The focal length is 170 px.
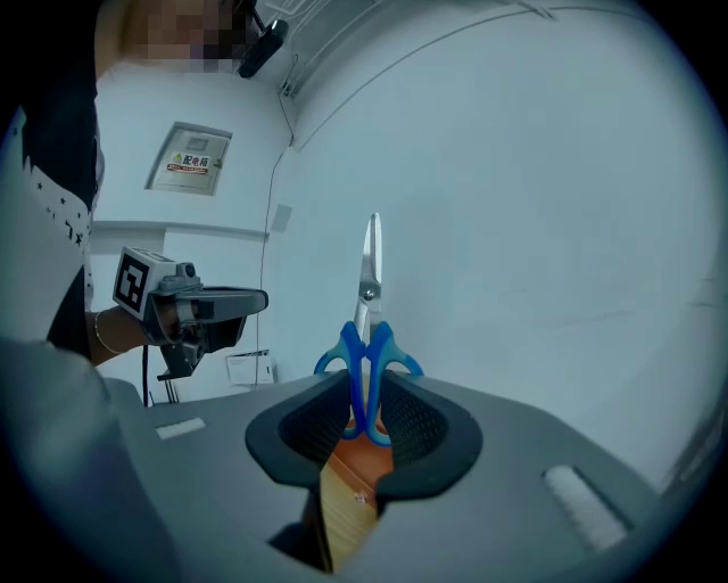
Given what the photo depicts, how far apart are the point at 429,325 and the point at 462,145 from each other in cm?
50.0

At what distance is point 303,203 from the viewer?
3.008ft

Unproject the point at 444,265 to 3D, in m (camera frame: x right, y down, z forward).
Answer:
(0.201, -0.058, 0.407)

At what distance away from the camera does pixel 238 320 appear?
194 millimetres

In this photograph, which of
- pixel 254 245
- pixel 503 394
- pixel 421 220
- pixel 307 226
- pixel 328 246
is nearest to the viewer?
pixel 503 394

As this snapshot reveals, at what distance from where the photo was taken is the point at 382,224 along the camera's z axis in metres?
0.54

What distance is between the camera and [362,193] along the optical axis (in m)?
0.60

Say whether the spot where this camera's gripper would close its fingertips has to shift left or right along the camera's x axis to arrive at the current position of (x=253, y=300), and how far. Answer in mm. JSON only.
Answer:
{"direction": "left", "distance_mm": 121}

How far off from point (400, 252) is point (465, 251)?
184mm

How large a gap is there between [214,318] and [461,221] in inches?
19.56

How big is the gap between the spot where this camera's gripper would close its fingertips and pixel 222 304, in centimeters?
15.7

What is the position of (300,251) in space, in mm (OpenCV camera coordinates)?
(-355, -212, 913)

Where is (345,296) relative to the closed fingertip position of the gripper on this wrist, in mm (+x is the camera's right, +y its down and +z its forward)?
(-69, -23, 564)

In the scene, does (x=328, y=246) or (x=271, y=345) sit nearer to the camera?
(x=328, y=246)

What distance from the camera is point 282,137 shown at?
1.06 metres

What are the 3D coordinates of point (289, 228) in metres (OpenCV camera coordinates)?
(-0.484, -0.392, 1.023)

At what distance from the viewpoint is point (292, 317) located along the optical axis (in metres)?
0.97

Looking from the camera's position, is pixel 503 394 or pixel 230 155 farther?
pixel 230 155

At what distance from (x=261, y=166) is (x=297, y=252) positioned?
0.77 m

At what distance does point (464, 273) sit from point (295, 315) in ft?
2.90

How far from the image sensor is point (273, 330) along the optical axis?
1.12 meters

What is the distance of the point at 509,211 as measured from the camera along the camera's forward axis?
29.3 centimetres

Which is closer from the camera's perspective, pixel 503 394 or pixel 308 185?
pixel 503 394

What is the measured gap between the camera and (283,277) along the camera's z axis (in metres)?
1.05

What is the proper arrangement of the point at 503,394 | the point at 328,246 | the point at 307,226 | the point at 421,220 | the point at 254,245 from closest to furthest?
the point at 503,394
the point at 421,220
the point at 328,246
the point at 307,226
the point at 254,245

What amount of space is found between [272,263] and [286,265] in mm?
179

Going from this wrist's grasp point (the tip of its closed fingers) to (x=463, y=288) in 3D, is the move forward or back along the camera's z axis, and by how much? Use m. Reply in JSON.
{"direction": "forward", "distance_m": 0.268}
